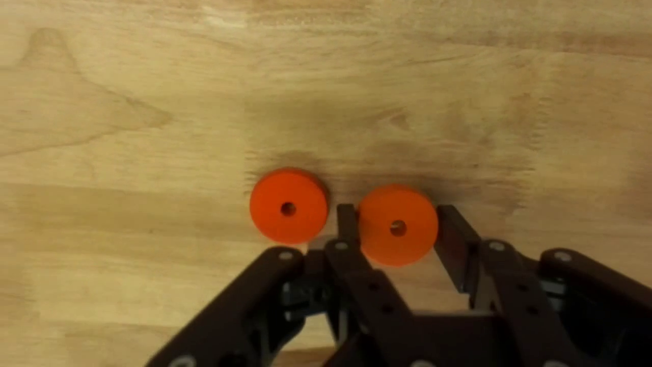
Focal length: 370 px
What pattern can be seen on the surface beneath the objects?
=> Wood grain
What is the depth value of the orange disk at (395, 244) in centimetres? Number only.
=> 16.1
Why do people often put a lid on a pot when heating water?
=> A lid keeps the heat in, so the water boils faster.
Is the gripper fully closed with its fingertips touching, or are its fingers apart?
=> Fingers apart, around a disk
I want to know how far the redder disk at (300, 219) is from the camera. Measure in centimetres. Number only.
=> 17.1
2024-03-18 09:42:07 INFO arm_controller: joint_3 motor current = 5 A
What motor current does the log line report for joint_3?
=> 5 A
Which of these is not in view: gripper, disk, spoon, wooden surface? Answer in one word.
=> Spoon
